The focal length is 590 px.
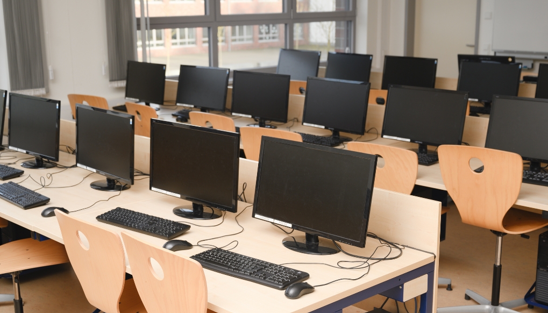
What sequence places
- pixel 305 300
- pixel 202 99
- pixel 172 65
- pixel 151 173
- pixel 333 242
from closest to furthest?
pixel 305 300 → pixel 333 242 → pixel 151 173 → pixel 202 99 → pixel 172 65

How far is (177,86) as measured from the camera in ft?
18.0

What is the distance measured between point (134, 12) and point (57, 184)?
3263 mm

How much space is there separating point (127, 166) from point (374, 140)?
1.90 metres

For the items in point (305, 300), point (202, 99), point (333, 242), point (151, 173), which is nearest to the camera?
point (305, 300)

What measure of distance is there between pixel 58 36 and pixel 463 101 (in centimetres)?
394

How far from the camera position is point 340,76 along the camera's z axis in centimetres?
604

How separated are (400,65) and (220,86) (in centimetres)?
174

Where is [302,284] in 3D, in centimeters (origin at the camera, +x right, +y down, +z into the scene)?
(9, 39, 180)

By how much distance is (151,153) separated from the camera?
2732 millimetres

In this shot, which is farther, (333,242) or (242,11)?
(242,11)

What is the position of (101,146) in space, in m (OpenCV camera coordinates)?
(-0.89, -0.05, 3.03)

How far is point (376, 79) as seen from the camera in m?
6.44

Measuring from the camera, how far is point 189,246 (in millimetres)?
2209

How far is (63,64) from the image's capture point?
568 cm

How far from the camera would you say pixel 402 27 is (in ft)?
28.1

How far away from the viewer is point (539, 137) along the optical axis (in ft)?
10.1

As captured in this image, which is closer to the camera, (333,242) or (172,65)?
(333,242)

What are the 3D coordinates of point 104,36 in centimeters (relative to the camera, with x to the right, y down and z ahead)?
(-171, -121, 591)

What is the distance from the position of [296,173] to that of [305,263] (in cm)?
34

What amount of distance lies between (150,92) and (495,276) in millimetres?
3560

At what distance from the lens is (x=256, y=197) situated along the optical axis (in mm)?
2305

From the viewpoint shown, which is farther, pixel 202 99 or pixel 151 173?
pixel 202 99
